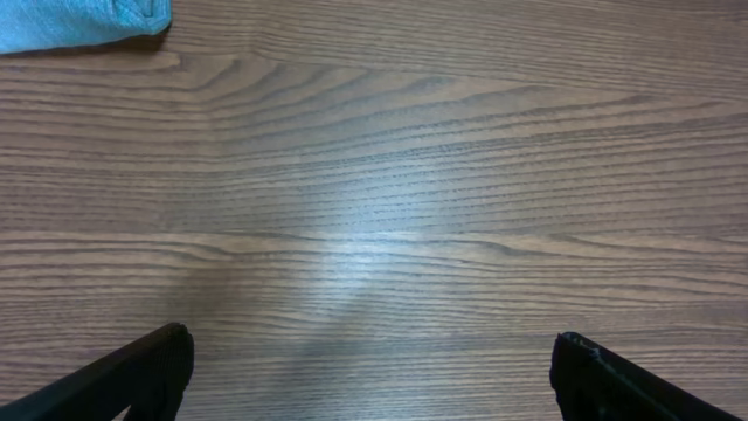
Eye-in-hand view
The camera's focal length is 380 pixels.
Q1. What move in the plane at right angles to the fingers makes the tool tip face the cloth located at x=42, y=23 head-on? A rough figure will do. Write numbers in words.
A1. left nineteen centimetres; up seven centimetres

